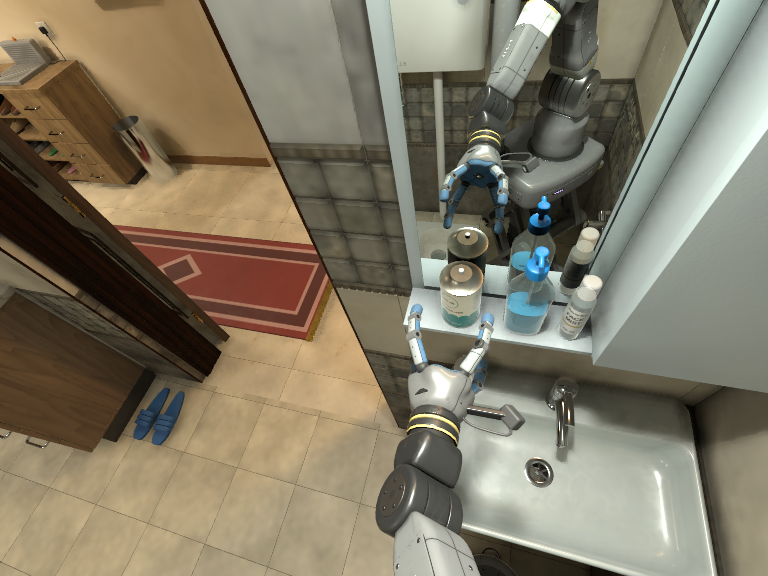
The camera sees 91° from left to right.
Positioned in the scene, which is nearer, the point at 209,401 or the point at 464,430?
the point at 464,430

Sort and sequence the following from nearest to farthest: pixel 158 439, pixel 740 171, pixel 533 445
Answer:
pixel 740 171 → pixel 533 445 → pixel 158 439

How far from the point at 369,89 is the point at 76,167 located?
3.702 meters

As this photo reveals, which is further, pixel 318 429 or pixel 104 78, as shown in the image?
pixel 104 78

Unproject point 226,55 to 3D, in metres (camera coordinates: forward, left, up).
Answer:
(0.425, 0.177, 0.261)

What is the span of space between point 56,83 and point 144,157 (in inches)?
24.88

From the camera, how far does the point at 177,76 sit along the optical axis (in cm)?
254.7

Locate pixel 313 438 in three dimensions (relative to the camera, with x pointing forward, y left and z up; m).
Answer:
(1.755, 0.327, -0.698)

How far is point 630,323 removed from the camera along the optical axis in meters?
0.455

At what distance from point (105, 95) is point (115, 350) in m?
2.178

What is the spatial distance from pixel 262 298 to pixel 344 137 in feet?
6.324

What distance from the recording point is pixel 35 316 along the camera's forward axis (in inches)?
58.38

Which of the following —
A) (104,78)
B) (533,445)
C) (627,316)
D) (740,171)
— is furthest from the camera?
(104,78)

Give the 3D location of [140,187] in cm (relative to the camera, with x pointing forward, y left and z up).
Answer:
(314.3, 202.3, 83.5)

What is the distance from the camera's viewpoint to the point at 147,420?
74.28 inches

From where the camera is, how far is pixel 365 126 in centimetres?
45.7

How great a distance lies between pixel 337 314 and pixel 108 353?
110.7 centimetres

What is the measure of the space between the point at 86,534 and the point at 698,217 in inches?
93.52

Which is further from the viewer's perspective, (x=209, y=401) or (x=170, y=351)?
(x=209, y=401)

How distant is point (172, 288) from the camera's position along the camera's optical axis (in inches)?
67.47

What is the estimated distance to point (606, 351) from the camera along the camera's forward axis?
0.521m

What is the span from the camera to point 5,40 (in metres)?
2.596

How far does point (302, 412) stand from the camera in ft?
6.020
